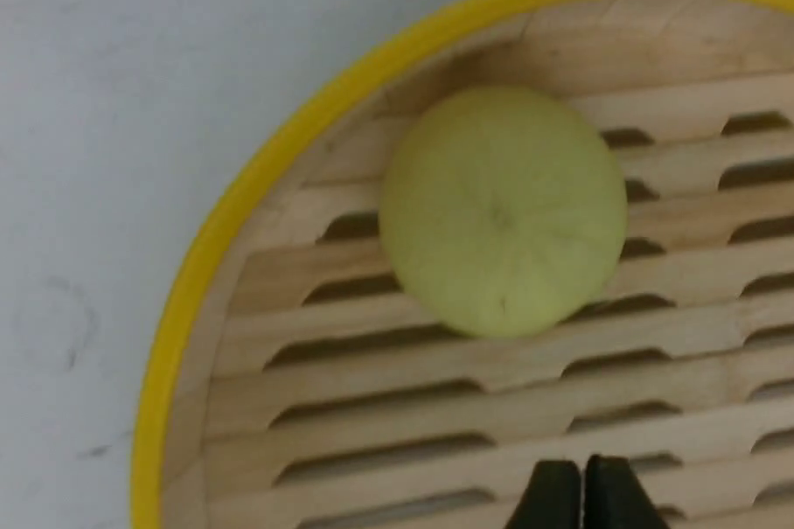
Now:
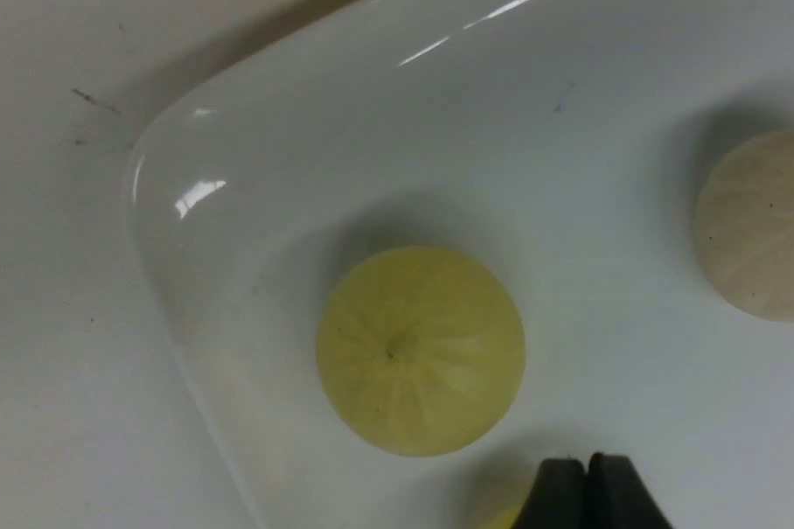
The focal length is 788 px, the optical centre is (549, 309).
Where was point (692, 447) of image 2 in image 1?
out of view
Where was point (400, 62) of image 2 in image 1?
out of view
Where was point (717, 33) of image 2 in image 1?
out of view
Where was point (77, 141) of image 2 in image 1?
out of view
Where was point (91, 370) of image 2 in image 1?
out of view
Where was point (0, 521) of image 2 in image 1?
out of view
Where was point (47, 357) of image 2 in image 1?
out of view
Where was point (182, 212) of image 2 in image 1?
out of view
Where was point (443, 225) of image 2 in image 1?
out of view
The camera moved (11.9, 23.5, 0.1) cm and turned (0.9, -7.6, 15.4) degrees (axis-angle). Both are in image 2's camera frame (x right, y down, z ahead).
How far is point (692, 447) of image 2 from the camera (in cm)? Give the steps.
Match in image 1: out of view, so can't triangulate
Depth ≈ 23.4 cm
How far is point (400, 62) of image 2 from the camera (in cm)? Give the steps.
Match in image 1: out of view, so can't triangulate
Depth ≈ 22.8 cm
